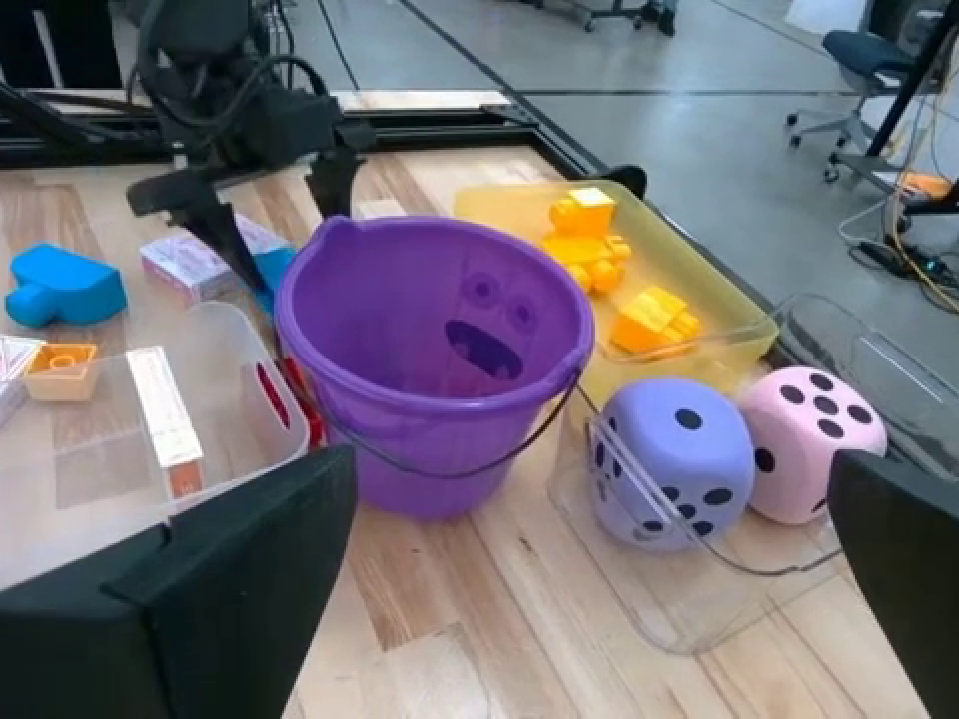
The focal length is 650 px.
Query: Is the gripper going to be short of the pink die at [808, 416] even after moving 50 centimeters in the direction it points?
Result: nope
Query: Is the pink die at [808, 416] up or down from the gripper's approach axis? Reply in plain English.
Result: In the gripper's frame, the vertical direction toward the pink die at [808, 416] is down.
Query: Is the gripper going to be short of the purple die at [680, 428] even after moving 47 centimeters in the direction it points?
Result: nope
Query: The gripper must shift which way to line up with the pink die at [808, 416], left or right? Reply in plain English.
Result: Looks like right.
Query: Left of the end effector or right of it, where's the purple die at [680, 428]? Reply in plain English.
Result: The answer is right.
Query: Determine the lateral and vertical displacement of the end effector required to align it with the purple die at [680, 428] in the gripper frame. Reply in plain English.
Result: The gripper should go 7.3 centimeters right and 11.4 centimeters down.
